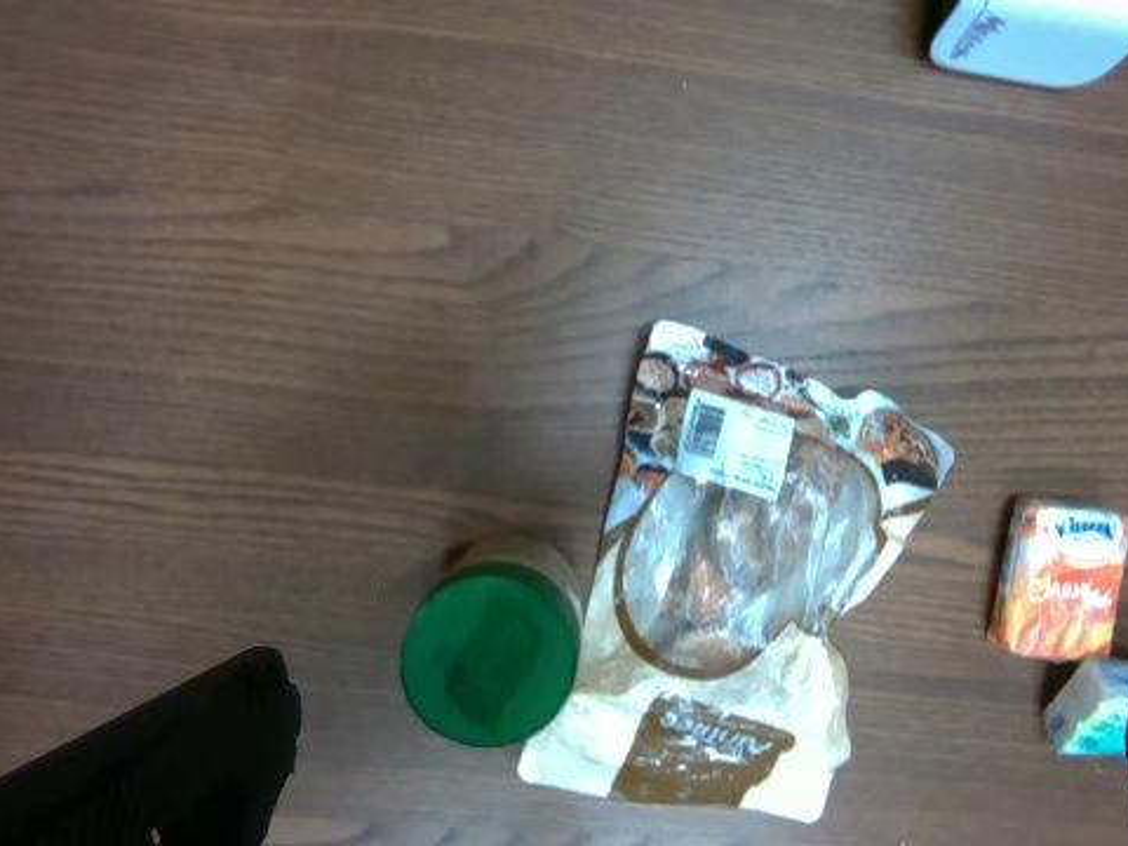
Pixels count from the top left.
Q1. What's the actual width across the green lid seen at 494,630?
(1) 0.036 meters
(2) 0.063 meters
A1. 2

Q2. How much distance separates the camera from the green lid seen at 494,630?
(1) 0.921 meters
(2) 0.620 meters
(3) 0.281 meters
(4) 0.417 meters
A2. 3

